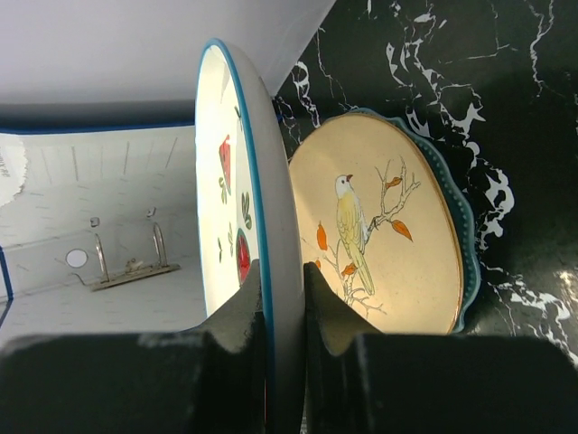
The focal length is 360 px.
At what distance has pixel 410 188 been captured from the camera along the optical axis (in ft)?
0.796

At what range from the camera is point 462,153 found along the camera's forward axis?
0.231 meters

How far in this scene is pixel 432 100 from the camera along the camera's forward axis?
0.797ft

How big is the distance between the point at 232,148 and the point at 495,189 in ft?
0.533

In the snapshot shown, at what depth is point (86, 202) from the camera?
0.431 m

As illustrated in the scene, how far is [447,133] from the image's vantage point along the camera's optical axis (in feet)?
0.780

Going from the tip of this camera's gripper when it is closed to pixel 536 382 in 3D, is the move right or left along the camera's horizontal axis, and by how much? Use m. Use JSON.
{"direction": "right", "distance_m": 0.023}

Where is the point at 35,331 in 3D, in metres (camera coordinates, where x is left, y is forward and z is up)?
(0.272, 0.371, -0.117)

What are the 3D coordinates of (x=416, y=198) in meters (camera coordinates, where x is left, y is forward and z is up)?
(-0.084, 0.238, 0.015)

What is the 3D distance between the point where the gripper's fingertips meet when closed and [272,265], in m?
0.057

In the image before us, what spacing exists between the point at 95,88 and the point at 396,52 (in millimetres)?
251

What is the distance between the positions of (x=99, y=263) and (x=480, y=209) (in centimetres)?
49.2

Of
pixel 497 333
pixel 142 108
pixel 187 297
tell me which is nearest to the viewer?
pixel 497 333

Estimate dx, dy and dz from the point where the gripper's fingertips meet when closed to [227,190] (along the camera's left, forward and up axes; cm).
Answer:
(3.9, 7.3, 3.9)

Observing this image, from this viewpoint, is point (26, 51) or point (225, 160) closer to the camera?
point (225, 160)

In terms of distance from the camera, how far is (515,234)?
0.701 feet

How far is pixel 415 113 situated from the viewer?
0.837ft

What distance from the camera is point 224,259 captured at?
0.817ft

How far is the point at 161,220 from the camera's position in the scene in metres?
0.571

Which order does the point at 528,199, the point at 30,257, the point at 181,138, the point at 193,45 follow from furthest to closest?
the point at 30,257 → the point at 181,138 → the point at 193,45 → the point at 528,199

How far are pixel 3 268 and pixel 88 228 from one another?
114 mm

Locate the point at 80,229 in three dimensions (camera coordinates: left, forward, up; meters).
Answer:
(0.303, 0.501, -0.012)

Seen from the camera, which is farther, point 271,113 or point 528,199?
point 528,199

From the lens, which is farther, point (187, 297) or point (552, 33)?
point (187, 297)

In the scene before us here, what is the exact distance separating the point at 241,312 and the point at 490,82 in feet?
0.675

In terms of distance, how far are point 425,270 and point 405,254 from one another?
2.2cm

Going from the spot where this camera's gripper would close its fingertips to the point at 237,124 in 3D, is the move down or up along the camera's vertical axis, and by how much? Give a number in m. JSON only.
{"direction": "up", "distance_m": 0.070}
